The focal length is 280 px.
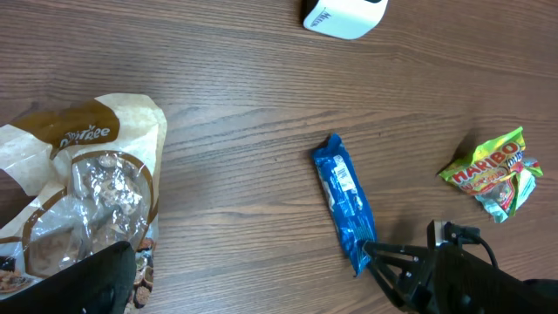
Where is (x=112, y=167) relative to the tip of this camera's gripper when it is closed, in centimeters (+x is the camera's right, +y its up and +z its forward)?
(-14.8, 2.5, 15.6)

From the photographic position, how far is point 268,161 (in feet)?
1.18

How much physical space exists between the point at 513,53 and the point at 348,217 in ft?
1.60

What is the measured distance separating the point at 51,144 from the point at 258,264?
25.7 cm

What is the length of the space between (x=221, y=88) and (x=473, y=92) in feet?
1.49

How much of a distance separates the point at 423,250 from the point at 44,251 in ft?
1.26

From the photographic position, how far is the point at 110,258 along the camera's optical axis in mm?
81

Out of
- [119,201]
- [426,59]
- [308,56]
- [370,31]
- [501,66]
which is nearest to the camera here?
[119,201]

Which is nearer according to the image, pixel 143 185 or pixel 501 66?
pixel 143 185

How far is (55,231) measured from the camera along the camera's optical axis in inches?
9.50

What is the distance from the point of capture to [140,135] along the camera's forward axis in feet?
0.85

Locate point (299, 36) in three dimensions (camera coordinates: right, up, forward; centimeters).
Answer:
(2.5, 15.8, 36.5)

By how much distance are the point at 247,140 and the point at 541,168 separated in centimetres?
65.9

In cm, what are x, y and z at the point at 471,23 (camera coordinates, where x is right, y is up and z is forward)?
(33.7, 23.6, 49.3)

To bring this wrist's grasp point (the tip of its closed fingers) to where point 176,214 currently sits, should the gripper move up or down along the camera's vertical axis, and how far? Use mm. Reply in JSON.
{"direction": "down", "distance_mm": 30}

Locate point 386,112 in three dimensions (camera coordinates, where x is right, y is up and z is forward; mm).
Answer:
(162, 68, 428)

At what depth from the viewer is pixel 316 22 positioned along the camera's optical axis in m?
0.35

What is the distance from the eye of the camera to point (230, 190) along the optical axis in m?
0.34

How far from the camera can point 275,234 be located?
36.8cm

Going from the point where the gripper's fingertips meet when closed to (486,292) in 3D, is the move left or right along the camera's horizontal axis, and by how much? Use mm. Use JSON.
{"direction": "right", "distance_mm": 50}

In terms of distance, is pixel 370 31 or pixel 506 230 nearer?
pixel 370 31

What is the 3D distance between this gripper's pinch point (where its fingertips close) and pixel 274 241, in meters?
0.28

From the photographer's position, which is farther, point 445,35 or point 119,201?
point 445,35

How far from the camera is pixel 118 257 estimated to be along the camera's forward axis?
0.08m

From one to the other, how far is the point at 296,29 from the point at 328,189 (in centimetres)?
21.2

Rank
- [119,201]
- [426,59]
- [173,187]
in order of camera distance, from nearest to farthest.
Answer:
[119,201]
[173,187]
[426,59]

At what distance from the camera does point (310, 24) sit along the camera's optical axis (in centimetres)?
35.4
